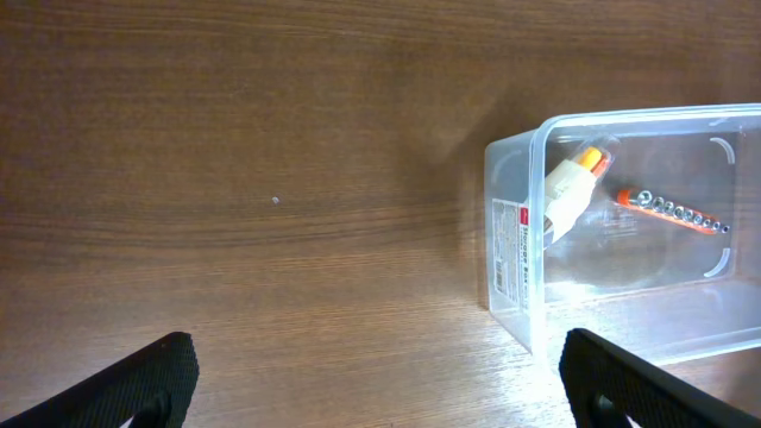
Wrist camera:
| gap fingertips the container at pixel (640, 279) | 15.9 inches. |
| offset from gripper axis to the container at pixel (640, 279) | Right: 10.5 inches; down: 6.4 inches. |
